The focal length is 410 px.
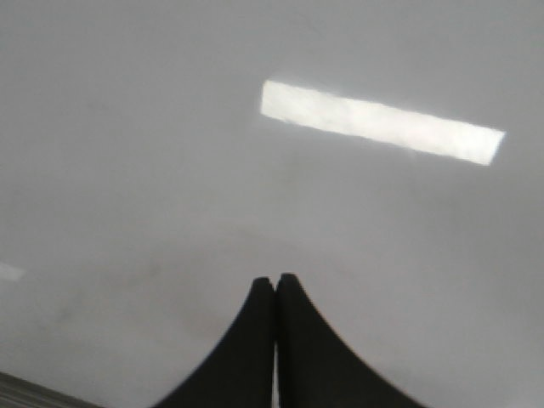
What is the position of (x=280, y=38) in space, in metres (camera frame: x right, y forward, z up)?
(0.003, 0.230, 0.086)

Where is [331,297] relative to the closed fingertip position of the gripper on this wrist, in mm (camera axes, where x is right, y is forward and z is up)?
(24, 69, -14)

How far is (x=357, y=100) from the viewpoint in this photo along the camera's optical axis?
0.22m

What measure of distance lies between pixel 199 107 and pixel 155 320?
0.353 ft

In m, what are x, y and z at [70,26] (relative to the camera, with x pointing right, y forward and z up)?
(-0.116, 0.239, 0.096)

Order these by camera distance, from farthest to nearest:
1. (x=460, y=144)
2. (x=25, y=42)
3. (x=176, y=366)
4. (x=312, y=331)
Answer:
(x=25, y=42) > (x=460, y=144) > (x=176, y=366) > (x=312, y=331)

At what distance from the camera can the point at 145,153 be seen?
0.693 ft

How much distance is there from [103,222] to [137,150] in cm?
4.0

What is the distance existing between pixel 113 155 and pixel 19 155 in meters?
0.05

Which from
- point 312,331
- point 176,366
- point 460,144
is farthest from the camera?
point 460,144

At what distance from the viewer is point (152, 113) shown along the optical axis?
0.22m

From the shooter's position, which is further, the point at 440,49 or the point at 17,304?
the point at 440,49

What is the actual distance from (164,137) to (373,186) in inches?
4.25

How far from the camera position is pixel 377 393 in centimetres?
6.4

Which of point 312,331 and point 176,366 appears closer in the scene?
point 312,331

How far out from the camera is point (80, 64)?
23.0 cm

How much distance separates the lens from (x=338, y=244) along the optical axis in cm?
19.3

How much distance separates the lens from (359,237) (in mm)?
193

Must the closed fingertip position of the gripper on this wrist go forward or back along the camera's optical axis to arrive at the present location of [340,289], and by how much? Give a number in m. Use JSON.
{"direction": "forward", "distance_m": 0.070}

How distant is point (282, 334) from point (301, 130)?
137 millimetres

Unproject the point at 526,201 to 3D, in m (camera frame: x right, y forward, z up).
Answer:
(0.117, 0.196, -0.003)

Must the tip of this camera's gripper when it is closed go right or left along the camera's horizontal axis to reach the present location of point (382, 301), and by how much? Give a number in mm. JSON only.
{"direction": "right", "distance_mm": 46}

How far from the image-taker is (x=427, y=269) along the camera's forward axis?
0.19 meters

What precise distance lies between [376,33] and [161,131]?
128 mm

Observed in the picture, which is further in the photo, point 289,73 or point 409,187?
point 289,73

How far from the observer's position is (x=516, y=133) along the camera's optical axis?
0.677 feet

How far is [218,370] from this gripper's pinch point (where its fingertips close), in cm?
4.6
